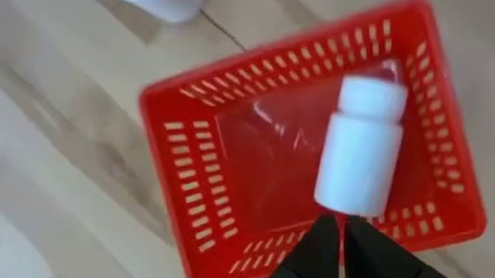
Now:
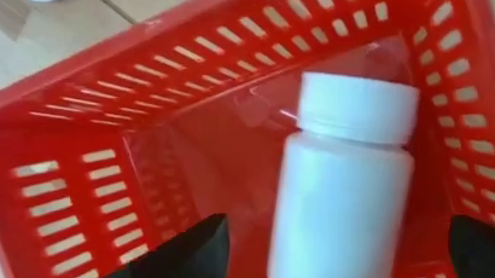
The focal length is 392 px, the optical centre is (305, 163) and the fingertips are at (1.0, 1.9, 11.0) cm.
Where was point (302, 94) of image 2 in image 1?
[342, 88]
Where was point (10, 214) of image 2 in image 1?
[164, 149]
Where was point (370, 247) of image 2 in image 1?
[377, 175]
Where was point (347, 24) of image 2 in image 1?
[367, 51]
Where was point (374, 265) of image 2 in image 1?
[379, 186]
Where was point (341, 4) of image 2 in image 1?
[367, 39]
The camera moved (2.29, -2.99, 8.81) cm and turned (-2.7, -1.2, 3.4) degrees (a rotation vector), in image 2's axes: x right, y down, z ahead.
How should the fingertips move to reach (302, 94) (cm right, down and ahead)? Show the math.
Same point in image 1: (342, 88)
Lens distortion: small
Without the rotation = (342, 88) rotated by (2.7, 1.2, -3.4) degrees = (346, 66)
Shift in x = 346 - 302 = 44 px
Pixels from centre = 346 - 305 = 41 px
Depth = (focal length * move right - pixels from centre * move ahead) / shift = (392 * 2.29 - 41 * 8.81) / 44 = (897.68 - 361.21) / 44 = 536.47 / 44 = 12.2 cm
Right of the camera = (x - centre x) * depth / focal length = (302 - 305) * 12.2 / 392 = -0.1 cm
Down from the camera = (y - centre y) * depth / focal length = (94 - 163) * 12.2 / 392 = -2.1 cm
Offset = (right, down, depth) - fingertips = (-0.1, -2.1, 12.2) - (1.0, 1.9, 11.0) = (-1.1, -4.0, 1.2) cm
Between the fingers? no
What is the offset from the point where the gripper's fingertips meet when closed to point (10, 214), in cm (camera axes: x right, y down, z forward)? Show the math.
Same point in image 1: (164, 149)
Lens distortion: small
Without the rotation = (164, 149) rotated by (2.7, 1.2, -3.4) degrees = (172, 139)
Shift in x = 172 - 10 = 162 px
Pixels from centre = 172 - 305 = -133 px
Depth = (focal length * move right - pixels from centre * move ahead) / shift = (392 * 2.29 - (-133) * 8.81) / 162 = (897.68 - (-1171.73)) / 162 = 2069.41 / 162 = 12.8 cm
Right of the camera: about -9.8 cm
Down from the camera: about 1.7 cm
Offset = (right, down, depth) - fingertips = (-9.8, 1.7, 12.8) - (1.0, 1.9, 11.0) = (-10.8, -0.2, 1.8) cm
Between the fingers? no
